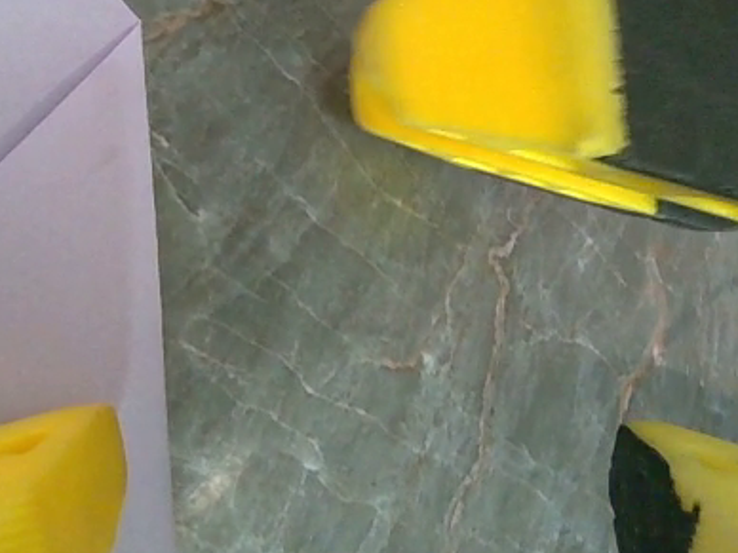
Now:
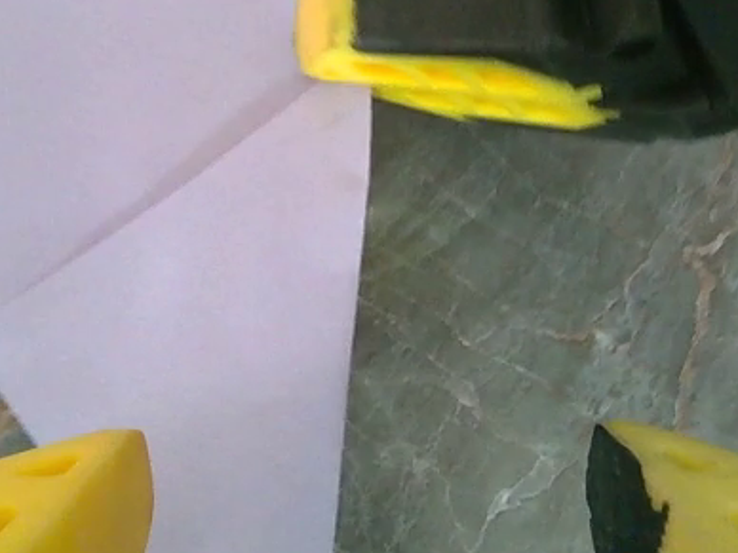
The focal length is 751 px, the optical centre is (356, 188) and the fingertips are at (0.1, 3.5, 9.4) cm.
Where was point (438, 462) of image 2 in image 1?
[284, 551]
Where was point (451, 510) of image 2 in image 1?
out of view
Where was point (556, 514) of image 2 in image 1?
out of view
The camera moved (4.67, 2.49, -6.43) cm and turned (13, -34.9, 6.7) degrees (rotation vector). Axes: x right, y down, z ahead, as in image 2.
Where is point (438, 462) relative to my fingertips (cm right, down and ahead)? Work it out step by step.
Match in image 1: (284, 551)
Lens distortion: small
Corrected for the turn = (284, 551) rotated by (-13, 34.9, -6.7) degrees = (891, 868)
Disparity in x = 891 − 438 = 453 px
Pixels from centre = 891 − 356 = 535 px
Depth = (focal length × move right − pixels from centre × move ahead) ÷ disparity = (751 × 4.67 − 535 × (-6.43)) ÷ 453 = (3507.17 − (-3440.05)) ÷ 453 = 6947.22 ÷ 453 = 15.3 cm
Right of the camera = (x − centre x) × depth ÷ focal length = (438 − 356) × 15.3 ÷ 751 = 1.7 cm
Down from the camera = (y − centre y) × depth ÷ focal length = (462 − 188) × 15.3 ÷ 751 = 5.6 cm
Offset = (right, down, depth) − fingertips = (1.7, 5.6, 15.3) − (0.1, 3.5, 9.4) = (1.6, 2.1, 5.9) cm
Would the fingertips close on that exact spot? no
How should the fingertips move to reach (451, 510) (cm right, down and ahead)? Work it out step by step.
Match in image 1: out of view, so can't triangulate
Depth ≈ 15.0 cm
Right of the camera = (x − centre x) × depth ÷ focal length = (451 − 356) × 15.0 ÷ 751 = 1.9 cm
Down from the camera = (y − centre y) × depth ÷ focal length = (510 − 188) × 15.0 ÷ 751 = 6.4 cm
Offset = (right, down, depth) − fingertips = (1.9, 6.4, 15.0) − (0.1, 3.5, 9.4) = (1.8, 2.9, 5.6) cm
Would the fingertips close on that exact spot? no
